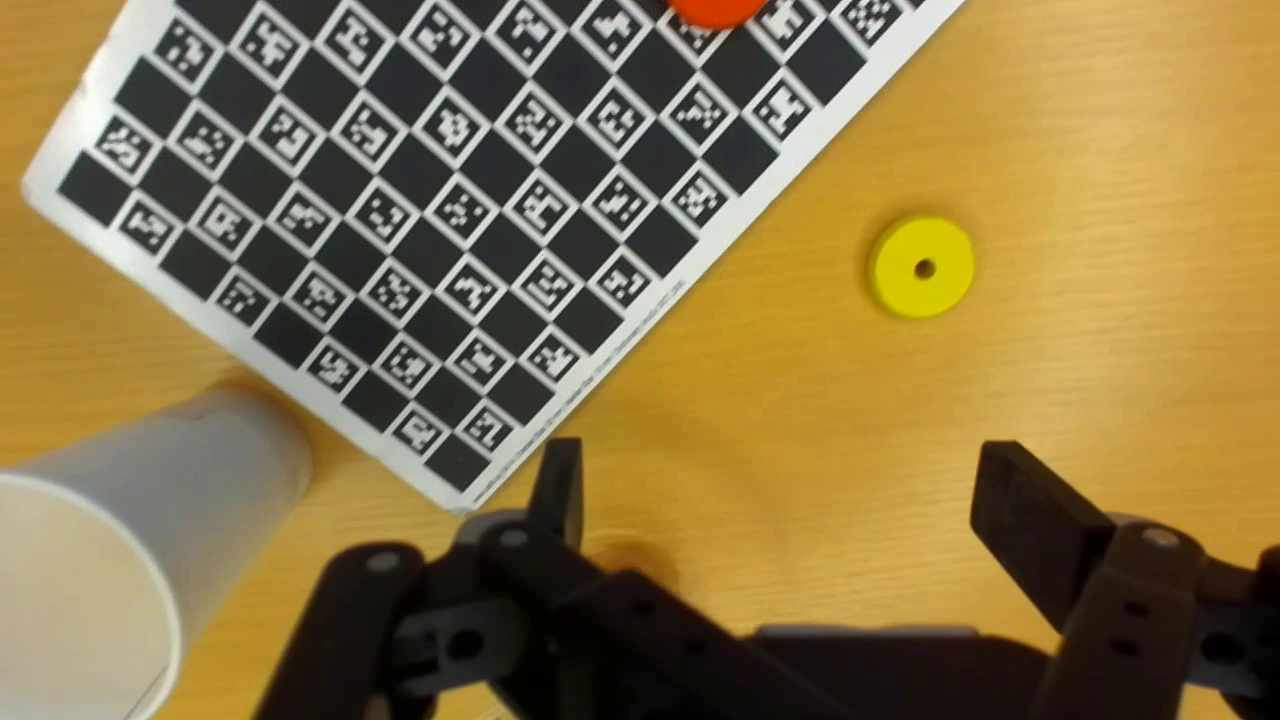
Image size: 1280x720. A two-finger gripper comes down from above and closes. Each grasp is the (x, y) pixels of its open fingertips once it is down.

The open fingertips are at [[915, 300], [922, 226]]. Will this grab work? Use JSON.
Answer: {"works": false, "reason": "too_narrow"}

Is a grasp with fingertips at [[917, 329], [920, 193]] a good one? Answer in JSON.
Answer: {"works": true}

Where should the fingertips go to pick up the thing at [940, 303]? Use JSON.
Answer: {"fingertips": [[869, 331], [967, 195]]}

